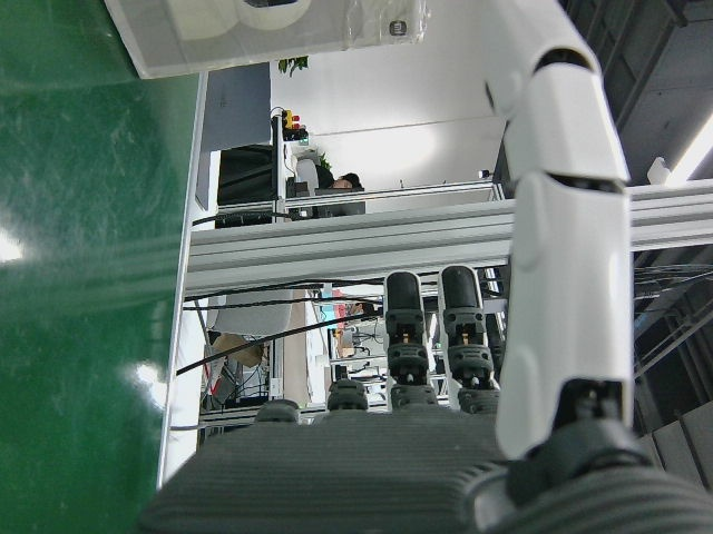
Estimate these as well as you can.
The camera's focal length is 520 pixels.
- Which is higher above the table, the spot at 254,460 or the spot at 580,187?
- The spot at 580,187.
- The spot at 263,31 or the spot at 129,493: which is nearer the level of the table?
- The spot at 129,493.
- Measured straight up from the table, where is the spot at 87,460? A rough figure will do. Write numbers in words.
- Zero centimetres.
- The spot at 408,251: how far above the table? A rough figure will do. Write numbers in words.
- Seventeen centimetres.
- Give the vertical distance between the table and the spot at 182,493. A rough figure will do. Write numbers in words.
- Seven centimetres.
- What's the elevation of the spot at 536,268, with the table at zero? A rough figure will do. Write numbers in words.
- Thirteen centimetres.
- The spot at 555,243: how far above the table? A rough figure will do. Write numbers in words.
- Fourteen centimetres.
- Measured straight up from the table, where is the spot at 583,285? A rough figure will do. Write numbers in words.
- Fourteen centimetres.
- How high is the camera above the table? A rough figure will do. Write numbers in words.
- Ten centimetres.
